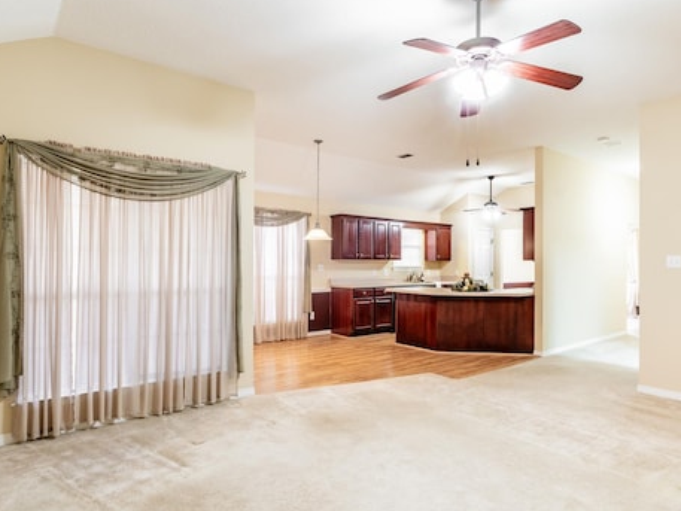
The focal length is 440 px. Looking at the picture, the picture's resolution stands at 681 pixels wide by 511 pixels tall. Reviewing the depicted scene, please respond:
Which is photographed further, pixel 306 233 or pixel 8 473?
pixel 306 233

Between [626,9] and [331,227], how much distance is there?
5.84 m

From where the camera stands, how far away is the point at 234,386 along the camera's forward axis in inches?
166

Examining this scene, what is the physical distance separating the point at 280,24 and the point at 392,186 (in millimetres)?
5413

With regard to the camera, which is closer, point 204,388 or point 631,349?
point 204,388

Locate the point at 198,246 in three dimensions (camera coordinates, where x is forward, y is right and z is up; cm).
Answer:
(396, -126, 8)

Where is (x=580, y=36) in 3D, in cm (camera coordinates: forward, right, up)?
(313, 171, 156)

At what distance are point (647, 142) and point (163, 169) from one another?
470 cm

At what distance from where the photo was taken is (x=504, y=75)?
2672 mm

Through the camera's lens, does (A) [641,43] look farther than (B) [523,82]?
No

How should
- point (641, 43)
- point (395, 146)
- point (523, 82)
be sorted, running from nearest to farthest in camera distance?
point (641, 43)
point (523, 82)
point (395, 146)

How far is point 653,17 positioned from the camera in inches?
113

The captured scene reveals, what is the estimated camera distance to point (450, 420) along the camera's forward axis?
3583 millimetres

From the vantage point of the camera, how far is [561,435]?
328cm

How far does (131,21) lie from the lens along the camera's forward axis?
10.1 feet

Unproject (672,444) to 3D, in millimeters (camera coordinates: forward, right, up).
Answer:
(3119, 2394, -1363)

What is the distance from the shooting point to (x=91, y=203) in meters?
3.44

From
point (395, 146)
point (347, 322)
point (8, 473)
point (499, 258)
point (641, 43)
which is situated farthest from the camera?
point (499, 258)

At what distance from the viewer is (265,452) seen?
302 centimetres

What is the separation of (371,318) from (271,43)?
549 cm

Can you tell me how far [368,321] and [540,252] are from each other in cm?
316

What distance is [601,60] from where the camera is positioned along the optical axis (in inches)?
138

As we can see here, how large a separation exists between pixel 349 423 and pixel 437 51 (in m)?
2.76
